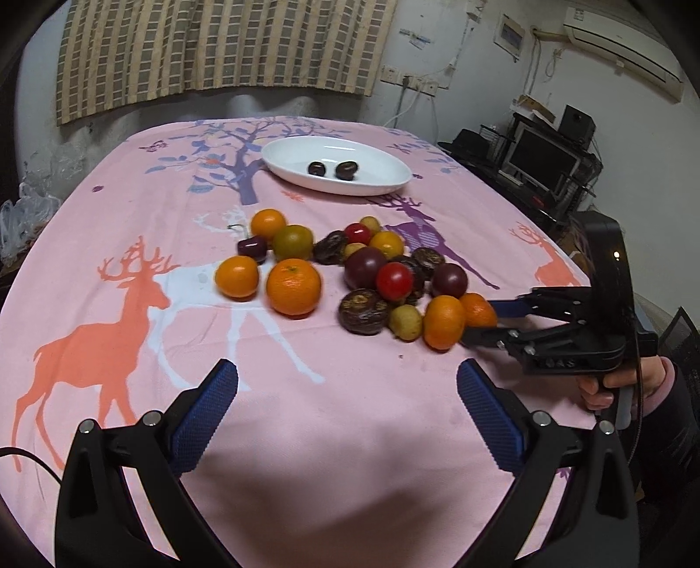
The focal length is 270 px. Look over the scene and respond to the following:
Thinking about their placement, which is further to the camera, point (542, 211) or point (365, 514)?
point (542, 211)

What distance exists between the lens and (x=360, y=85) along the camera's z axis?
2.937ft

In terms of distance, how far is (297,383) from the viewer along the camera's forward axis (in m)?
0.169

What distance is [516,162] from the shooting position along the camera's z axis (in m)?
1.280

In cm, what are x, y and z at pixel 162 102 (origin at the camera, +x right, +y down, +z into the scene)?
(-75.1, -75.5, 70.6)

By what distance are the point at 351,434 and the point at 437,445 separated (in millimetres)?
59

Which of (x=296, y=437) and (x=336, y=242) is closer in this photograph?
(x=296, y=437)

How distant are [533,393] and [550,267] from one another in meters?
0.279

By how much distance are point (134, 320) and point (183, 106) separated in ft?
3.605

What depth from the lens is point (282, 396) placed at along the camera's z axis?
161 mm

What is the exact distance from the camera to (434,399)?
177 millimetres

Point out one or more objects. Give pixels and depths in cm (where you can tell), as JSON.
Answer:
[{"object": "monitor", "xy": [543, 162], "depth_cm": 111.4}, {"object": "white plate", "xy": [394, 184]}, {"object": "pink deer-print tablecloth", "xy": [110, 315]}]

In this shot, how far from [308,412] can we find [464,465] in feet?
0.368

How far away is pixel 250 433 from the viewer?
0.137 metres

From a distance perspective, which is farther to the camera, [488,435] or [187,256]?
[187,256]

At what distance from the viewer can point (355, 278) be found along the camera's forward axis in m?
0.223

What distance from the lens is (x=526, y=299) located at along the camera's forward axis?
218mm

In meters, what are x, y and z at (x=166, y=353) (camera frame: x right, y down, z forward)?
(-0.129, 0.048, 0.159)
